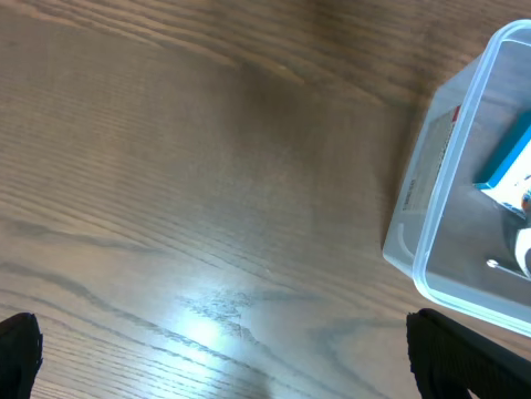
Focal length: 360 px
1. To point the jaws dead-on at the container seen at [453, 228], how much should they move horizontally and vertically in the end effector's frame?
Shift 192 millimeters to the right and 89 millimeters down.
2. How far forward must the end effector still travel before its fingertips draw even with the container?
203 millimeters from the fingertips.
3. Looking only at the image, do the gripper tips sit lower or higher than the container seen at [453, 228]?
In the image, the gripper tips appear lower than the container seen at [453, 228].
